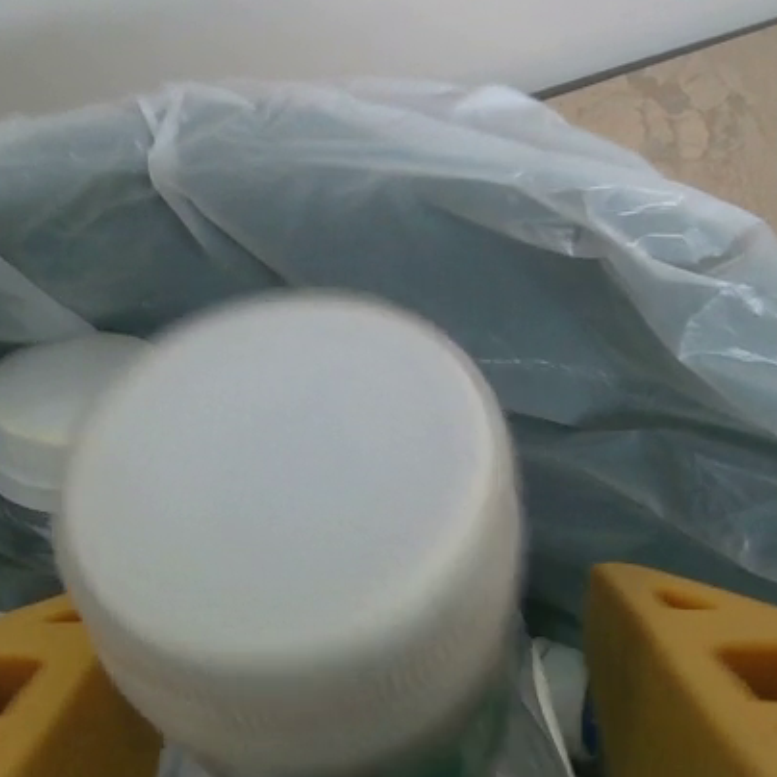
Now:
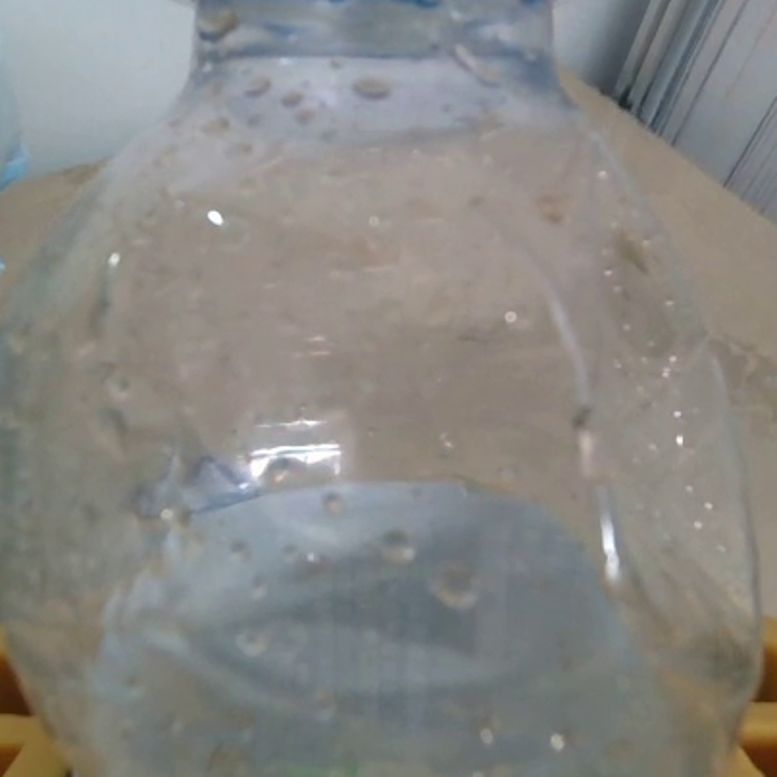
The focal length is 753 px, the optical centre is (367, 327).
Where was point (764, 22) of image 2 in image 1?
out of view
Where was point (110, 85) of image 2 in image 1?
[475, 43]
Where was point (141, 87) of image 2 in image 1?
[506, 42]
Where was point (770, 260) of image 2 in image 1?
out of view
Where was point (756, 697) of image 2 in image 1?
on the gripper
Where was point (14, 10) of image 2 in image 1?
out of view
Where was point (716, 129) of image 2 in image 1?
out of view
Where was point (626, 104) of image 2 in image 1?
out of view
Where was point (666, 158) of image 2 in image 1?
out of view
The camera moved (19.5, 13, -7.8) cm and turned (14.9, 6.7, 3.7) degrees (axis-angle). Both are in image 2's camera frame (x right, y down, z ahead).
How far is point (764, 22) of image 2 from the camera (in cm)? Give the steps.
Same point in image 1: out of view, so can't triangulate
Depth ≈ 67.3 cm
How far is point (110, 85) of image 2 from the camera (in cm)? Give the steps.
Same point in image 1: (475, 43)
Lens distortion: small
Without the rotation = (475, 43) rotated by (-14.9, -6.7, -3.7) degrees = (371, 249)
Parallax in x = 371 - 110 = 261 px
Pixels from centre = 371 - 367 = 4 px
Depth = (focal length · move right - pixels from centre · move ahead) / parallax = (753 · 19.5 - 4 · (-7.8)) / 261 = (14683.5 - (-31.2)) / 261 = 14714.7 / 261 = 56.4 cm
